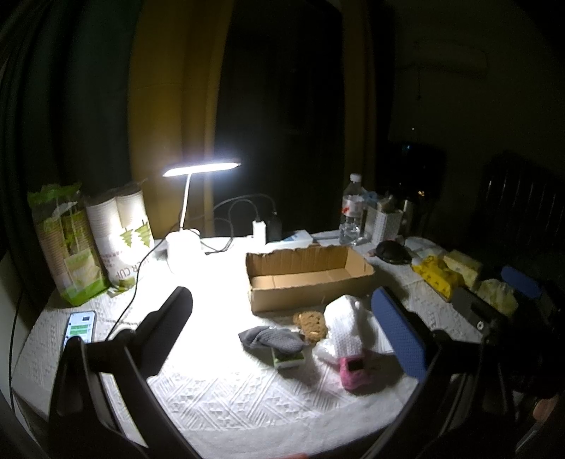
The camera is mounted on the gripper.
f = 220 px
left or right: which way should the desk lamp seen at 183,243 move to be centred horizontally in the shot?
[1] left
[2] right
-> [2]
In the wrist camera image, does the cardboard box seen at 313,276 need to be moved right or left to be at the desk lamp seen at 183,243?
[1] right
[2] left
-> [2]
